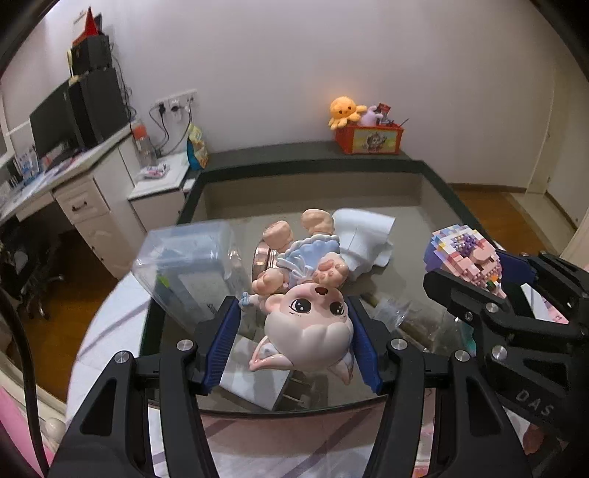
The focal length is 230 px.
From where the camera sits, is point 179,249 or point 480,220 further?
point 480,220

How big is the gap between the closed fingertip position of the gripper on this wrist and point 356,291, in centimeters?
7.3

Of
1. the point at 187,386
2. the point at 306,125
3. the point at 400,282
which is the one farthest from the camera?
the point at 306,125

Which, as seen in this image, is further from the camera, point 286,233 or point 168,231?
point 286,233

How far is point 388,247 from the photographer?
196 mm

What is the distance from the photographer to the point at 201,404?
0.119 metres

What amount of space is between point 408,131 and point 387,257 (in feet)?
4.480

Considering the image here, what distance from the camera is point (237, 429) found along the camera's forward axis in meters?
0.109

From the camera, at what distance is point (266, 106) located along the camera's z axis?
1009 millimetres

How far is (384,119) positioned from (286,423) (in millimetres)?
1273

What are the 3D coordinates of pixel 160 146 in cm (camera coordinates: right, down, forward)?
(-71.7, -53.4, 103.1)

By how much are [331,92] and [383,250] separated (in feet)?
3.684

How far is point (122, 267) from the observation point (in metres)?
0.956

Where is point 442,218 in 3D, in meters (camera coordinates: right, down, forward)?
(0.170, -0.026, 0.210)

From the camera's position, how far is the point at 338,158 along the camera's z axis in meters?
0.233

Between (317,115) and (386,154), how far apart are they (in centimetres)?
41.7

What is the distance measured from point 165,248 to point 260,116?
1.147 m

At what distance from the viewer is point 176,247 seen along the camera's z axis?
105mm

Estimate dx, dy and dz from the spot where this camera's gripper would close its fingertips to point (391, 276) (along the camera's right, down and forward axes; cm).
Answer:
(9.2, -0.4, 5.7)

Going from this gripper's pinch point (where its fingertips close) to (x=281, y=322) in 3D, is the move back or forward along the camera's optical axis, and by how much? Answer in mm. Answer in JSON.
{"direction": "back", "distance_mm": 49}

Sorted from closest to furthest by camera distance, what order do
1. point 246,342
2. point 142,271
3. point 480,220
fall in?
point 142,271 → point 246,342 → point 480,220

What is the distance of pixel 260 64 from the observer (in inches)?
33.14

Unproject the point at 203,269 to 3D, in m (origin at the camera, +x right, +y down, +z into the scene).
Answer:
(-0.041, 0.013, 0.101)

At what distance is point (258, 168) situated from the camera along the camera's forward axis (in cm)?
23.3

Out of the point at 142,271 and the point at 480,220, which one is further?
the point at 480,220

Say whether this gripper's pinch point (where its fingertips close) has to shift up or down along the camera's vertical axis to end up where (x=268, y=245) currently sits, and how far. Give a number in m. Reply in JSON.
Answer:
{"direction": "up", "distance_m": 0.033}

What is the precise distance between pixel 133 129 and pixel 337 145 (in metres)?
1.090
